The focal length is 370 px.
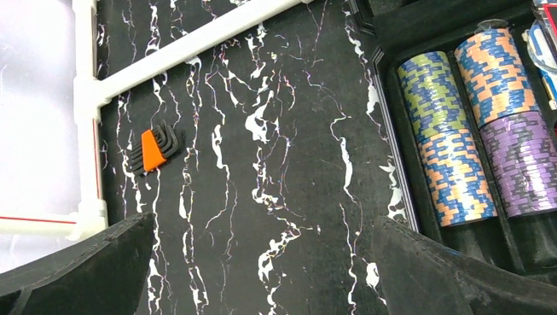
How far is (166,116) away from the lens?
0.469m

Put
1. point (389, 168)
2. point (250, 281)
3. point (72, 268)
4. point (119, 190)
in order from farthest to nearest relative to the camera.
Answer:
point (119, 190) → point (250, 281) → point (389, 168) → point (72, 268)

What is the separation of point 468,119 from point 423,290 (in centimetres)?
22.3

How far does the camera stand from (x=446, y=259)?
95mm

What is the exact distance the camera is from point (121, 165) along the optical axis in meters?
0.486

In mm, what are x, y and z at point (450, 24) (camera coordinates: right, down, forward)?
(132, -101, 291)

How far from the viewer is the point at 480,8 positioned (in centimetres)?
28.1

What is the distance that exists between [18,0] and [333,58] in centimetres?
45.4

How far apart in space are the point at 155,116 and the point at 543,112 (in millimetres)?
407

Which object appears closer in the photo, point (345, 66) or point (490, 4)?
point (490, 4)

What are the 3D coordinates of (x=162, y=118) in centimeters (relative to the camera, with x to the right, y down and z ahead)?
(-14.9, -5.0, 47.1)

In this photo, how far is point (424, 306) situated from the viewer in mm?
100

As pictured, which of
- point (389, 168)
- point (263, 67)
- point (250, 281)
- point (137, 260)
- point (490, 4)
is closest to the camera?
point (137, 260)

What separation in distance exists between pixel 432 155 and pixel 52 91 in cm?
50.3

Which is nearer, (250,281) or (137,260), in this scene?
(137,260)

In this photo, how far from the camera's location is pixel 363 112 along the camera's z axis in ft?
1.170

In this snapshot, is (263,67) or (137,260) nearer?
(137,260)

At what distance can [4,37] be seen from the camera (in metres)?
0.477

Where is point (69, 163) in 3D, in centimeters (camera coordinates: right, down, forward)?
(-28.9, 0.8, 49.9)

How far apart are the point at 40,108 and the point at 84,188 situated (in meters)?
0.128

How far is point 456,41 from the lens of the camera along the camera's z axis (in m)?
0.294

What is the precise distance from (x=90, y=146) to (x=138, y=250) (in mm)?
415

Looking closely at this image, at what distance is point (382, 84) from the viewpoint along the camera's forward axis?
304 millimetres
